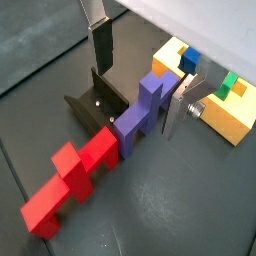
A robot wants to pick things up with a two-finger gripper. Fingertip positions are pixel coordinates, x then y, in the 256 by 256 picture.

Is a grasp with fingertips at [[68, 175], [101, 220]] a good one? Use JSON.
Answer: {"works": false, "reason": "finger_hits_object"}

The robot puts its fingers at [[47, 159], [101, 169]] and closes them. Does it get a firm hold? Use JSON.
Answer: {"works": true}

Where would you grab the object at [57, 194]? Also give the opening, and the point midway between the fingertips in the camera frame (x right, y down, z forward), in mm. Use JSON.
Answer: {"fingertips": [[46, 172], [97, 174]], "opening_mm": 77, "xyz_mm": [-80, 52, 234]}

